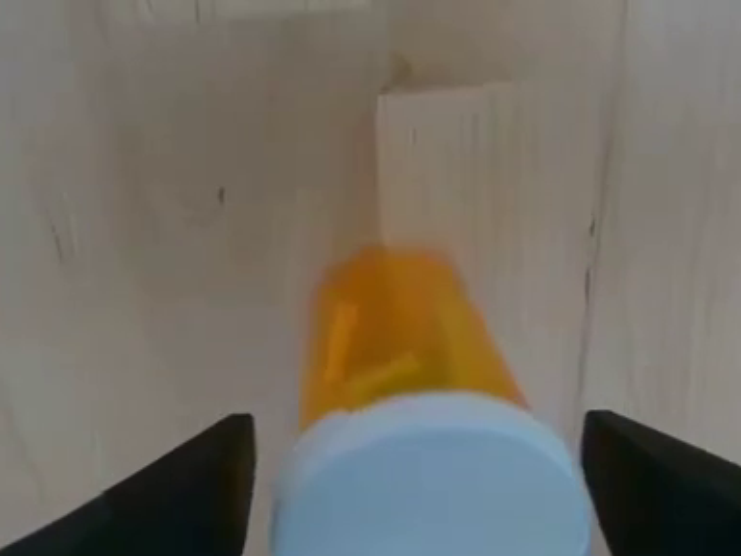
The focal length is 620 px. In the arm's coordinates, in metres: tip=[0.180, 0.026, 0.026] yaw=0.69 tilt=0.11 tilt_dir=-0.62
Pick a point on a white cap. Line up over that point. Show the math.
White cap: at (430, 539)
Going straight down, the gripper lands at: (418, 444)
Gap right in the image ~ -0.002 m
Gap up in the image ~ 0.010 m (measured parallel to the ground, though from here the point appears below the landing spot)
Image right, in the arm's axes = (cos(yaw), sin(yaw)) = (cos(0.69), sin(0.69)) = (0.771, 0.637)
Image up, in the arm's axes = (-sin(yaw), cos(yaw)) = (-0.637, 0.771)
Move = gap right * image right + gap up * image up = -0.002 * (0.771, 0.637) + 0.010 * (-0.637, 0.771) = (-0.008, 0.006) m
Target = tip + move = (0.180, 0.026) + (-0.008, 0.006) = (0.172, 0.032) m
Distance to move = sqrt((-0.008)**2 + 0.006**2) = 0.010 m
Lined up before moving (within 0.02 m)? 0.010 < 0.02, so yes
